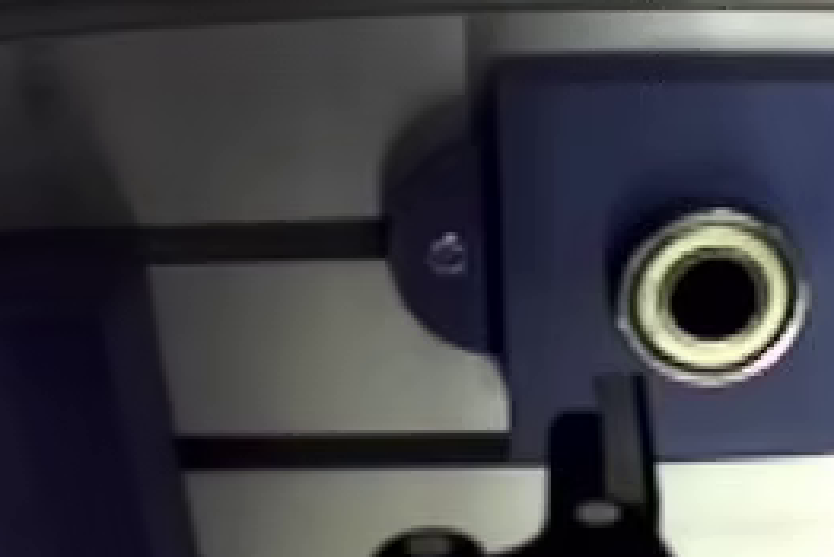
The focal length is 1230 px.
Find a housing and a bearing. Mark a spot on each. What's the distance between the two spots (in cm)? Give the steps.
Housing: at (565, 167), depth: about 21.3 cm
Bearing: at (644, 294), depth: about 21.7 cm
Offset across the image: about 2.6 cm
Depth offset = 21.7 - 21.3 = 0.4 cm
Total distance = sqrt(offset across the image^2 + depth offset^2) = sqrt(2.6^2 + 0.4^2) = 2.6 cm
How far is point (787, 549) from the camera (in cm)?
28.0
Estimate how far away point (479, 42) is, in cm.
22.9
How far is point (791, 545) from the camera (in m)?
0.279
